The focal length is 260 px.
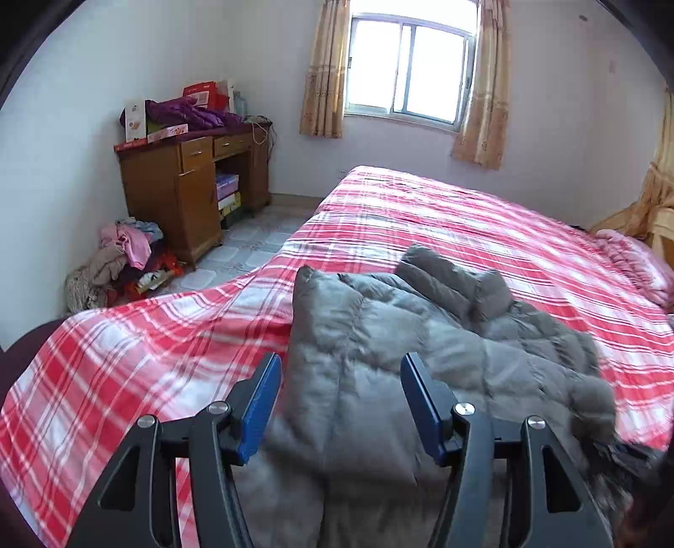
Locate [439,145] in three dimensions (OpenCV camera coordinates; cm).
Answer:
(77.3, -111.5, 167.6)

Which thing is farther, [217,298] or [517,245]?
[517,245]

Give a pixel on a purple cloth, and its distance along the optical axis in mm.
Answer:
(185, 114), 975 mm

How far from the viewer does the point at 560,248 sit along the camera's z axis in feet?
2.255

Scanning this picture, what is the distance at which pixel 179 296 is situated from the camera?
0.399 metres

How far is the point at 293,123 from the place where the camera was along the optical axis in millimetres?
1777

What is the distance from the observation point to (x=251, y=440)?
0.071 metres

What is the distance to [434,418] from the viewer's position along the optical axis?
0.237ft

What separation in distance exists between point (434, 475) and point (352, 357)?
0.391ft

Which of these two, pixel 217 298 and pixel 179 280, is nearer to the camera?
pixel 217 298

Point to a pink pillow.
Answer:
[632, 261]

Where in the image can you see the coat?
(421, 358)

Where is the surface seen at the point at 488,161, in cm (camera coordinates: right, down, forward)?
(111.9, -96.9, 154.5)

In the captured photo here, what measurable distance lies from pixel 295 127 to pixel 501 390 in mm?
2199

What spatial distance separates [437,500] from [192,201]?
4.976 feet

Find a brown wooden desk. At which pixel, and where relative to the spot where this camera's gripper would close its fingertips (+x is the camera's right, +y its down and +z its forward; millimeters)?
[181,190], offset (-813, -545, 949)

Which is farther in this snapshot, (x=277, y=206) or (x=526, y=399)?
(x=277, y=206)

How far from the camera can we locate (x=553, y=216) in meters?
1.639

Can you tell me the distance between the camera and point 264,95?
1642 mm

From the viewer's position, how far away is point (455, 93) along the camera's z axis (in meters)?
1.439

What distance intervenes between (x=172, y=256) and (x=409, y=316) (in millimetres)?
1434

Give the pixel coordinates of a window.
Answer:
[409, 80]
